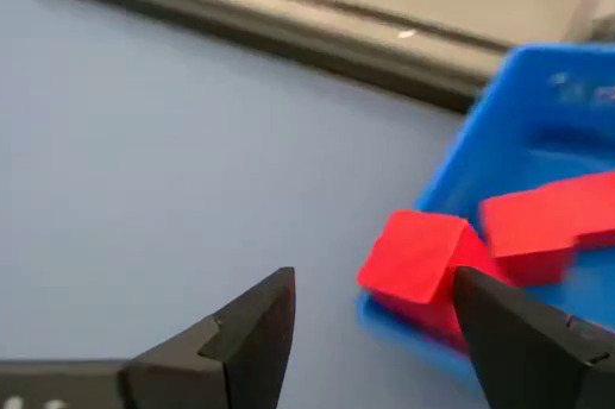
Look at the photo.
To touch the pink-red cube @ (x=421, y=255), the robot must shift its gripper 15 millimetres right, 4 millimetres up and 8 millimetres forward.
To be in line with the pink-red bar @ (x=597, y=220), the fingertips should slide 95 millimetres right.
The forward offset of the pink-red bar @ (x=597, y=220) from the gripper's fingertips along the gripper's pointing direction is 47 millimetres.
